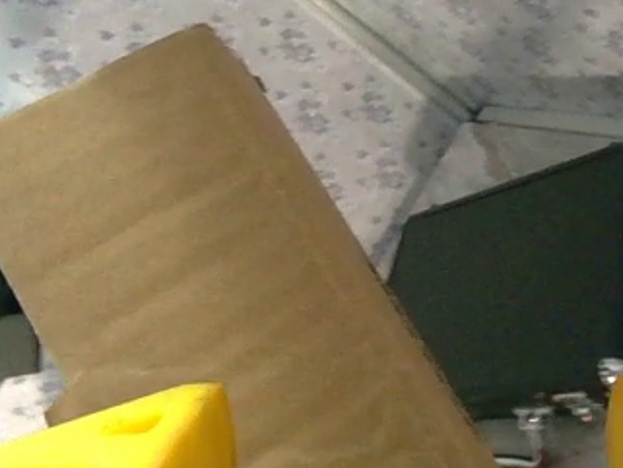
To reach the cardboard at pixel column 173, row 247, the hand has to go left.
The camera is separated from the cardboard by 14.6 centimeters.
